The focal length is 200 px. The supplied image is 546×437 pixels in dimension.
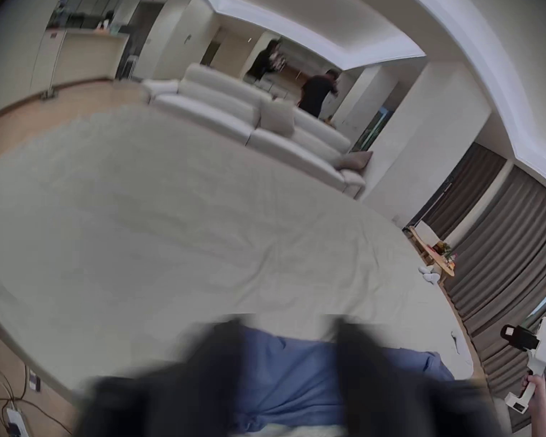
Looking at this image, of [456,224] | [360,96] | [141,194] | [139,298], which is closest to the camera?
[139,298]

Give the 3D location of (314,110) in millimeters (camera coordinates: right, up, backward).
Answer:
(673, 1855, -3115)

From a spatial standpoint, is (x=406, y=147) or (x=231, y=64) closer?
(x=406, y=147)

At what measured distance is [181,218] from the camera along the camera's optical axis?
16.88 inches

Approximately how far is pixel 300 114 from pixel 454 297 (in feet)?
11.546

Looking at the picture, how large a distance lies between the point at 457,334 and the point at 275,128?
2.461m

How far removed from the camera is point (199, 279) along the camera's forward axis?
33.7cm

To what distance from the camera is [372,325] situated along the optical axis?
440 millimetres

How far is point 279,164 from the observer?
1066 millimetres

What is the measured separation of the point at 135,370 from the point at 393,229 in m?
1.453

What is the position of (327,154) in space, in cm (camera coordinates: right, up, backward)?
(68.2, 81.2, -243.9)

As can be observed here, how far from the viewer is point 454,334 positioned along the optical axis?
56.4 cm

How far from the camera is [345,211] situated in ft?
3.249

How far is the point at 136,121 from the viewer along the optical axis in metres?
0.705

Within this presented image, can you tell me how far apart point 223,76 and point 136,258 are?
257.8 centimetres

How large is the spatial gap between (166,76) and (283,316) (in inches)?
228.26

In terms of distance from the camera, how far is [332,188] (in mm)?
1211

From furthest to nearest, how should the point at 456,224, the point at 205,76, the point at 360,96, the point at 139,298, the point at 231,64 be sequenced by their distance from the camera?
the point at 231,64 > the point at 360,96 > the point at 456,224 > the point at 205,76 > the point at 139,298

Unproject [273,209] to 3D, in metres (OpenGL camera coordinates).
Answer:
(0.000, 0.028, -0.648)

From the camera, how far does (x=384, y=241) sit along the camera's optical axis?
3.119 ft

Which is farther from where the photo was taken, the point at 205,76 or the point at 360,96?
the point at 360,96

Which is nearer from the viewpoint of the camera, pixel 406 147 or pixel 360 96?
pixel 406 147

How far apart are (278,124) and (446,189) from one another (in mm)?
3294
